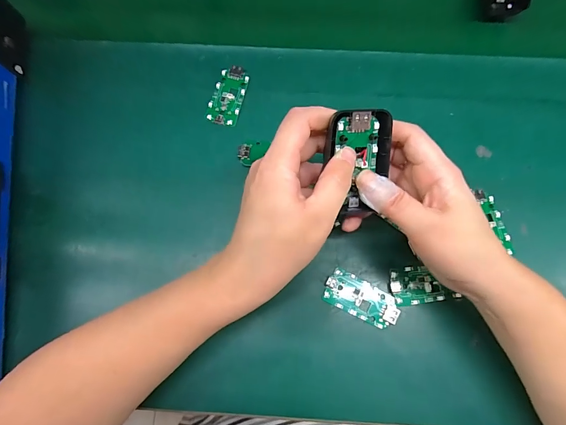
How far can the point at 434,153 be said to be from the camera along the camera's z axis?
20.8cm

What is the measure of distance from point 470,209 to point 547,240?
150 mm

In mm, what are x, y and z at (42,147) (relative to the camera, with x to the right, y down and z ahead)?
(-228, -62, 302)

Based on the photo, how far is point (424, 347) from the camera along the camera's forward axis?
0.880 ft

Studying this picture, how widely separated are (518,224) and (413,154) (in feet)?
0.52

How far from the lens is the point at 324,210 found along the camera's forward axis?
18.5 cm

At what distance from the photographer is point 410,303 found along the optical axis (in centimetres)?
27.2

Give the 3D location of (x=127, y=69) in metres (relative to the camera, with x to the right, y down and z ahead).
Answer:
(-0.165, -0.151, 0.338)

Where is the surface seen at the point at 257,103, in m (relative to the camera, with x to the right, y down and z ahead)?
(-0.025, -0.109, 0.318)

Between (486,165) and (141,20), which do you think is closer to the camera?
(486,165)

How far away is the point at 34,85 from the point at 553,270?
20.77 inches

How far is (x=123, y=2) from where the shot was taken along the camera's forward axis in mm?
410

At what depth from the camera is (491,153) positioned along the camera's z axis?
1.003 feet

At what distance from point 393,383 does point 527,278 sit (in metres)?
0.13

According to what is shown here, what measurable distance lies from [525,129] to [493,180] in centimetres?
6.6

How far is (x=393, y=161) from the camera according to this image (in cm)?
23.8

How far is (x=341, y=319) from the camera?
271 mm

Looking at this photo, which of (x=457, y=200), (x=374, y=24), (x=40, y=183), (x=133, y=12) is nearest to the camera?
(x=457, y=200)

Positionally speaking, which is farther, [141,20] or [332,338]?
[141,20]

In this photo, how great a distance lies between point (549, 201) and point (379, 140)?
0.663 ft

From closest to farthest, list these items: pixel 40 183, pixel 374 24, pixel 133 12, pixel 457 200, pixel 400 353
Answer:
1. pixel 457 200
2. pixel 400 353
3. pixel 40 183
4. pixel 133 12
5. pixel 374 24

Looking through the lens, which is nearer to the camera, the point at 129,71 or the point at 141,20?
the point at 129,71

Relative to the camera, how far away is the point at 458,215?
7.69 inches
